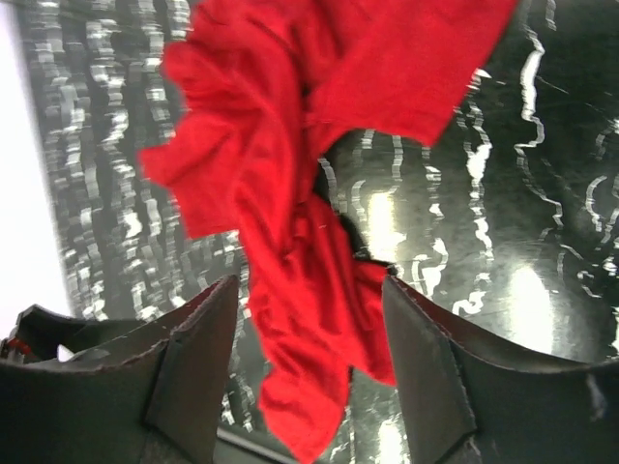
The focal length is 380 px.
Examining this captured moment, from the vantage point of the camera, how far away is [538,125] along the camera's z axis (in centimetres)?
28.6

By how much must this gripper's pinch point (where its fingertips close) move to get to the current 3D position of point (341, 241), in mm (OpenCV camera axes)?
(30, -14, 221)

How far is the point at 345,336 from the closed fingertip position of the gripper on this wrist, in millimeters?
232

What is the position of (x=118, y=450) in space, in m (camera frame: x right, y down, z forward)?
(-0.032, 0.035, 0.061)

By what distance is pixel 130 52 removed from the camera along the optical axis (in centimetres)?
49.2

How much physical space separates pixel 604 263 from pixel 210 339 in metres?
0.307

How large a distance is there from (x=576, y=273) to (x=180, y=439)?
31.7cm

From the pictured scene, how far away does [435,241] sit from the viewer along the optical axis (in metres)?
0.344

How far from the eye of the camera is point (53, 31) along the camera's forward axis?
566 millimetres

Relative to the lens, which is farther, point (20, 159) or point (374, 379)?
point (20, 159)

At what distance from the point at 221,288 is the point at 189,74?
1.166 feet

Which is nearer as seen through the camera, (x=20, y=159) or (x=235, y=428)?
(x=235, y=428)

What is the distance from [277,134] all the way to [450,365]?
30.7cm

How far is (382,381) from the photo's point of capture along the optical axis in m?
0.387

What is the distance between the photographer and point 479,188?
31.6 centimetres

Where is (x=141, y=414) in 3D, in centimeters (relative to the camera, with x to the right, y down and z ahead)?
(-2.9, 3.0, 6.3)

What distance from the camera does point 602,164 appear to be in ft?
0.891

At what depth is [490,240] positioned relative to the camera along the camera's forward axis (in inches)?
12.60

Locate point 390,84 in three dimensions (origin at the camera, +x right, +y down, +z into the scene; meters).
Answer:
(0.066, -0.130, 0.322)

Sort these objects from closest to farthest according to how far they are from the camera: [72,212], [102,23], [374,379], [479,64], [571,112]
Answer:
1. [571,112]
2. [479,64]
3. [374,379]
4. [102,23]
5. [72,212]

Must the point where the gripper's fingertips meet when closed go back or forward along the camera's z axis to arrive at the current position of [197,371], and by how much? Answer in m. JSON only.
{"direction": "back", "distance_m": 0.056}

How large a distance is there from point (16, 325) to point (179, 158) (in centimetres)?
24.3

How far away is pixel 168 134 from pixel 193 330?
0.452 m

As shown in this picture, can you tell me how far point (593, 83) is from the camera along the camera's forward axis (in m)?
0.265

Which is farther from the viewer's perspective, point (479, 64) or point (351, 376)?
point (351, 376)

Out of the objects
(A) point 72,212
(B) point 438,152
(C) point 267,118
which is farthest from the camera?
(A) point 72,212

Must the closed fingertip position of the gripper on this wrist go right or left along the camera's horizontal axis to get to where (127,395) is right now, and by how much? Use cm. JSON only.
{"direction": "left", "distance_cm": 2.7}
